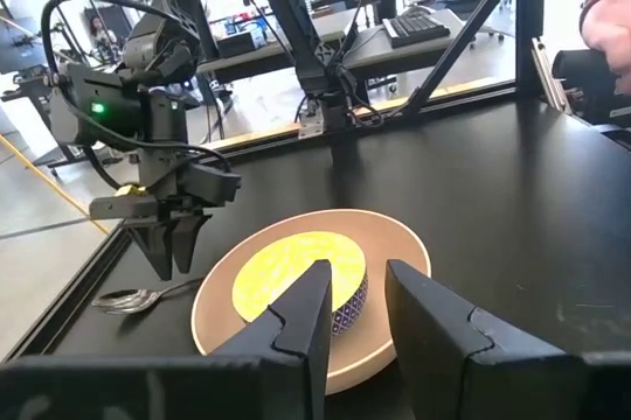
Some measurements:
The in-plane displacement between the gripper axis and the plate at (x=213, y=307) amounts to one hundred fifteen millimetres to the left and one hundred forty-five millimetres down.
To bring the tool in line with the smaller yellow dish at (x=283, y=260), nudge it left.
To aim the arm at the silver spoon at (x=130, y=301), jog it two hundred forty-four millimetres to the left and one hundred ninety-five millimetres down.
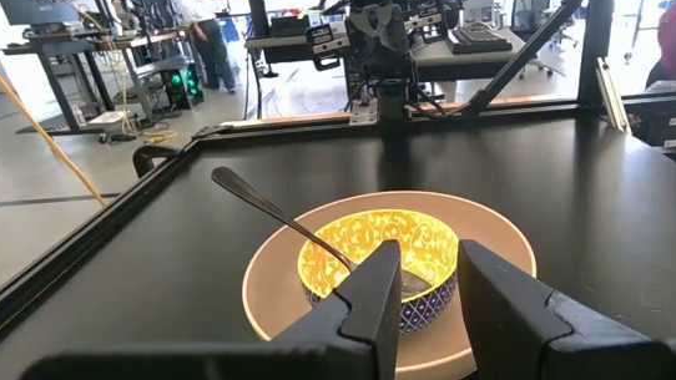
The in-plane displacement between the gripper axis and the plate at (x=265, y=297) amounts to one hundred seven millimetres to the left and one hundred twenty-one millimetres down.
To bring the tool in line with the yellow bowl at (x=357, y=232), nudge it left.
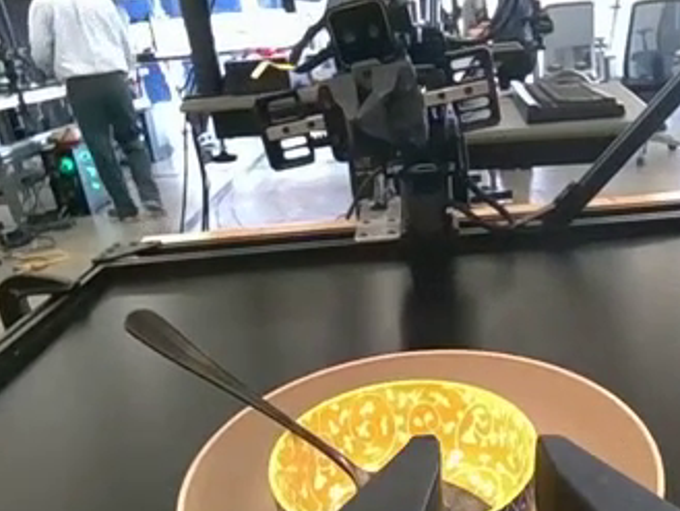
To bring the tool in line with the yellow bowl at (x=368, y=421), nudge it left.
